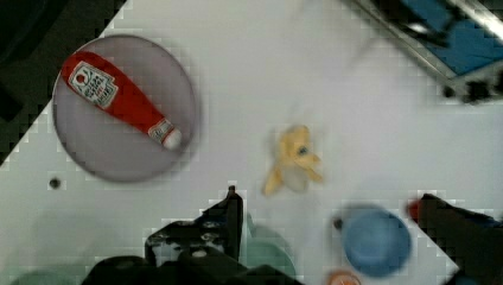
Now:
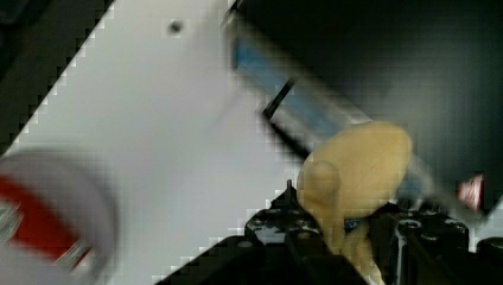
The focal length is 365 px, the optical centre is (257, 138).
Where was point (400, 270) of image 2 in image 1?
on the gripper
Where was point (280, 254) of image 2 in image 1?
on the gripper
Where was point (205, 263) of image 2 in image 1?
on the gripper
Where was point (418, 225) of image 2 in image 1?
on the gripper
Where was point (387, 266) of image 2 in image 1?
on the gripper
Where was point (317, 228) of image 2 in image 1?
on the gripper
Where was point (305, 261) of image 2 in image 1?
on the gripper
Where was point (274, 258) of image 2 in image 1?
on the gripper
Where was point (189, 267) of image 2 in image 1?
on the gripper
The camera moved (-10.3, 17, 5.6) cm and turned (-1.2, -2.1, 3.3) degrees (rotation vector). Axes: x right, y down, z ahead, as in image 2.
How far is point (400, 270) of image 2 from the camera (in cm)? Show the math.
Same point in image 1: it moves with the camera, so can't triangulate
Depth by eye ≈ 12.6 cm
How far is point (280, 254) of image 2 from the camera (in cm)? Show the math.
Same point in image 1: it moves with the camera, so can't triangulate
Depth by eye ≈ 10.8 cm
